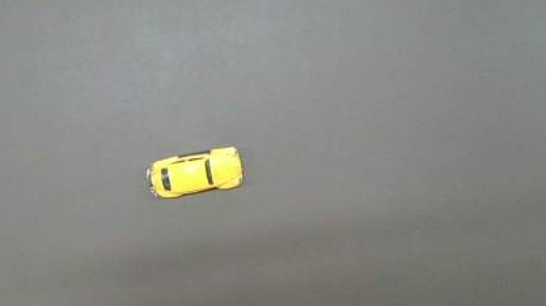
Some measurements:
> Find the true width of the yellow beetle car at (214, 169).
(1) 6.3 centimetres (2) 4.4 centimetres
(2) 4.4 centimetres
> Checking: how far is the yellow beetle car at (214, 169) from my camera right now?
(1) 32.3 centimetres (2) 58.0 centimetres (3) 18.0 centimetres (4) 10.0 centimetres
(2) 58.0 centimetres
